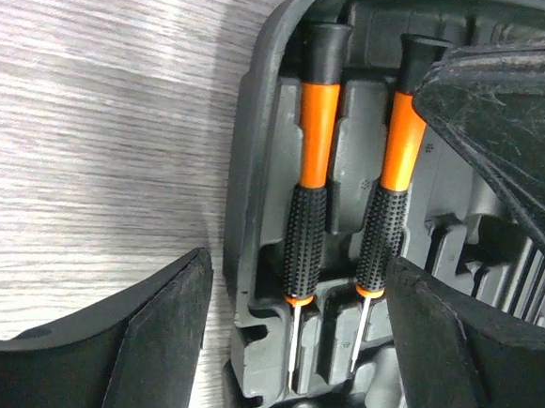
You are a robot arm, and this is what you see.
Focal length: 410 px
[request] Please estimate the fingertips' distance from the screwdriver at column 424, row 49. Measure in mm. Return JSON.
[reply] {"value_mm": 83}
